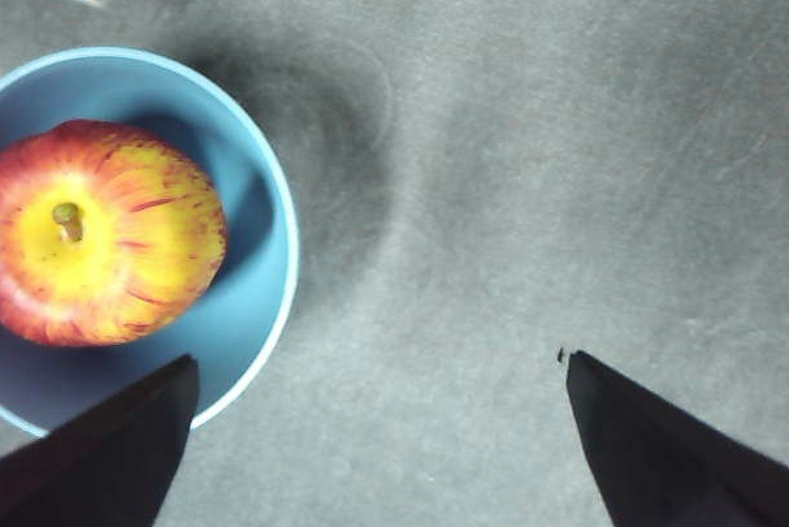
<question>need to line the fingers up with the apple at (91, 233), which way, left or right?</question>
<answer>From what I can see, left.</answer>
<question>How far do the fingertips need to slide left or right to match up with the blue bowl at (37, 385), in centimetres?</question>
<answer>Roughly 11 centimetres to the left for the blue bowl at (37, 385).</answer>
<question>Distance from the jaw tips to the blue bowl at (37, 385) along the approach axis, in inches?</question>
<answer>2 inches forward.</answer>
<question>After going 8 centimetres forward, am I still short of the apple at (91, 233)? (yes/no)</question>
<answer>no</answer>
